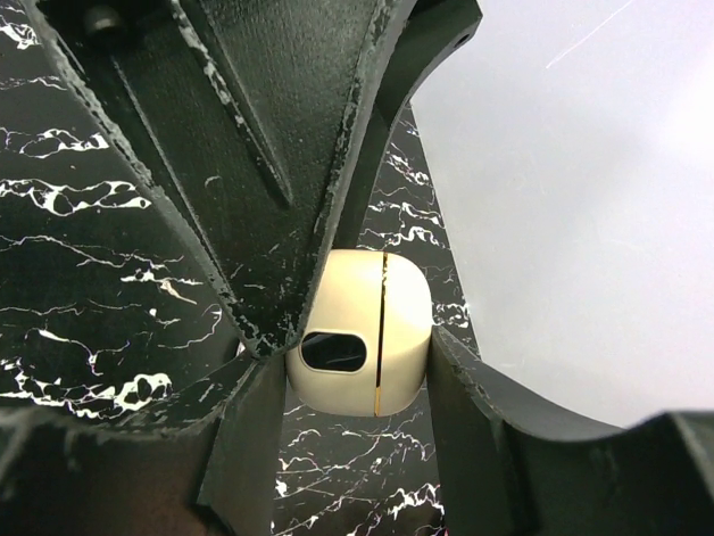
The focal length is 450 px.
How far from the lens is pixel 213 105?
0.086 m

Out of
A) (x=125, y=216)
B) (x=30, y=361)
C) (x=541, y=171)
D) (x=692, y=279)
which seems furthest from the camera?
(x=541, y=171)

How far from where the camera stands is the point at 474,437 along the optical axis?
78 millimetres

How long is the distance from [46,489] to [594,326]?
663 mm

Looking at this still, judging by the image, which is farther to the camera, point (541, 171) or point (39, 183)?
point (541, 171)

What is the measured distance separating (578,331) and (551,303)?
0.173 feet

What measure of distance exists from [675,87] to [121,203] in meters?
0.630

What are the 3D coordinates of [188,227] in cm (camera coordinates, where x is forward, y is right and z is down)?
(9.3, -3.5, -0.8)

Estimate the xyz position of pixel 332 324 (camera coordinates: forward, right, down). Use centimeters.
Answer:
(12.4, -0.7, 1.6)

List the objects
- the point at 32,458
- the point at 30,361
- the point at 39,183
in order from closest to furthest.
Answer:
1. the point at 32,458
2. the point at 30,361
3. the point at 39,183

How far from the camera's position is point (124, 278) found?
0.357m

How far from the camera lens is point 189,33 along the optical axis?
8.1 centimetres

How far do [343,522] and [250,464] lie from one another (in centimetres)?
39.9

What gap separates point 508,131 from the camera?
685mm

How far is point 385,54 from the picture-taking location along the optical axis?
85 mm

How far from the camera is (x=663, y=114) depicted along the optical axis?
0.544 meters

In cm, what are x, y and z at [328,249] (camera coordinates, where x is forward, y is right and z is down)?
(9.6, -0.6, -0.4)

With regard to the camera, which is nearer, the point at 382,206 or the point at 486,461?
the point at 486,461

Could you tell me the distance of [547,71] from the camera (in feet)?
2.110

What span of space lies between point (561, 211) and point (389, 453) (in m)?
0.408

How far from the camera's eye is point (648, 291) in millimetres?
553

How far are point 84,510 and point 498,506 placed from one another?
54 millimetres

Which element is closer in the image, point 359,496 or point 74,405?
point 74,405
